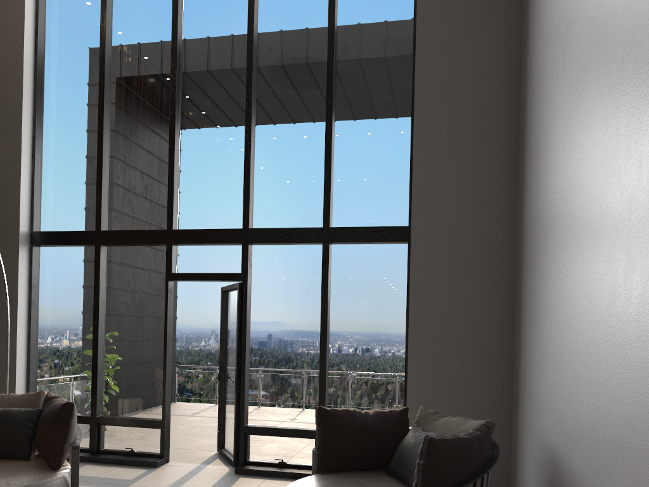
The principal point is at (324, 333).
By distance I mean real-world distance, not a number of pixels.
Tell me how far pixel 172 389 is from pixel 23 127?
5.91 metres

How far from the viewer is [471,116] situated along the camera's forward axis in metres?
5.15

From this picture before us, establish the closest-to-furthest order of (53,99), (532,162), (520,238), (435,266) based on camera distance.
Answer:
(532,162), (520,238), (435,266), (53,99)

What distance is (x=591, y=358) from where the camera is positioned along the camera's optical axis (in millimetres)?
2501

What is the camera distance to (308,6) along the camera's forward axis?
5.75m

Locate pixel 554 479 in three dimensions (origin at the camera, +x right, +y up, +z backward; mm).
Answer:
(1330, -844, -3211)

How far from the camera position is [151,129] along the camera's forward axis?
6101 millimetres

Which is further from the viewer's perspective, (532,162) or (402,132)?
(402,132)

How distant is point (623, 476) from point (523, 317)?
267 centimetres

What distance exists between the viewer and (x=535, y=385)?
12.8 feet

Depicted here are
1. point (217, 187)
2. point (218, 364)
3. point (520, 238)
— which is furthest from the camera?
point (218, 364)

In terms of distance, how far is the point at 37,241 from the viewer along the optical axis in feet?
20.6

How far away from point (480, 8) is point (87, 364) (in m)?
5.43

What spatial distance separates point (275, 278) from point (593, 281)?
3.75 m

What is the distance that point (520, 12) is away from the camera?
507cm

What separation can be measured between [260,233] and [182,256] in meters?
0.95

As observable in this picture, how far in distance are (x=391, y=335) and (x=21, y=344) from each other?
4106mm

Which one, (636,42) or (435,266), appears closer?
(636,42)

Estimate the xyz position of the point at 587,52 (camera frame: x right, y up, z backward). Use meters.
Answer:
(1.28, 1.37, -2.70)

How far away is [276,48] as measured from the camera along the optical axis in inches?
229

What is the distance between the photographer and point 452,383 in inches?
204

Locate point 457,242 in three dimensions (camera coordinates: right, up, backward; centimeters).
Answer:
(124, 85, -517)

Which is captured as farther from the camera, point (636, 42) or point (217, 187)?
point (217, 187)
